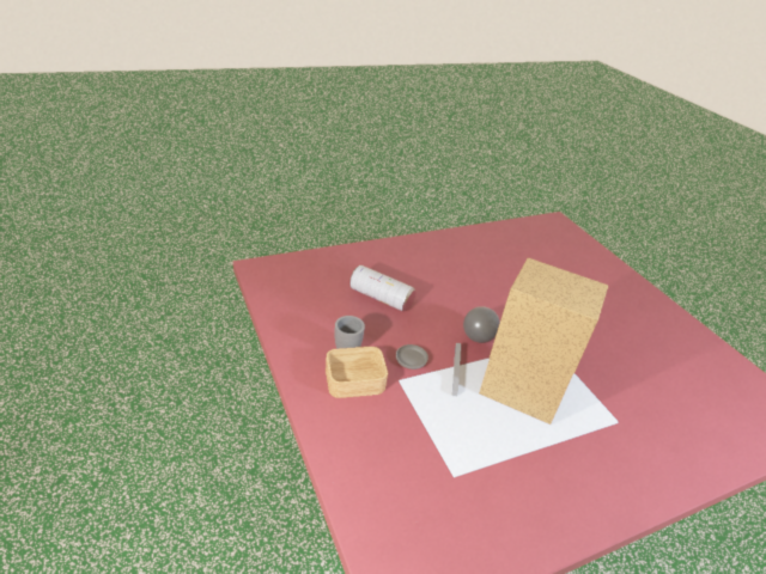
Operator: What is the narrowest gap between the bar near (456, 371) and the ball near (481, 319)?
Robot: 2.3 centimeters
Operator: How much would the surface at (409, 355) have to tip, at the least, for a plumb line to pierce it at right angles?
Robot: 1 degree
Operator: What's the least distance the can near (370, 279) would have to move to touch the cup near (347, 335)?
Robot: 12.2 centimeters
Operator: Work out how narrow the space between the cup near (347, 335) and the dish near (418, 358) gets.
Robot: 6.7 centimeters
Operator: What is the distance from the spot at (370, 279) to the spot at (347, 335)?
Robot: 19.5 centimeters
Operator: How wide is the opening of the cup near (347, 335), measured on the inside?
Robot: 4.5 centimeters
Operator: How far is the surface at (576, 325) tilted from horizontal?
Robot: 90 degrees
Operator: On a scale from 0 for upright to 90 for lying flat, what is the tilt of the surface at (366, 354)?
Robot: 2 degrees
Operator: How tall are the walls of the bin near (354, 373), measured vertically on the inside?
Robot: 3.3 centimeters
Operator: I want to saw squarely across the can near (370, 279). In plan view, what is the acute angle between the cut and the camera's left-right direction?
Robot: 64 degrees
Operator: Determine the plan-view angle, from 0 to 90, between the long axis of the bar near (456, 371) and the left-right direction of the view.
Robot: 81 degrees
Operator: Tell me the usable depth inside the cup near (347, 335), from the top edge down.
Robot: 5.8 centimeters
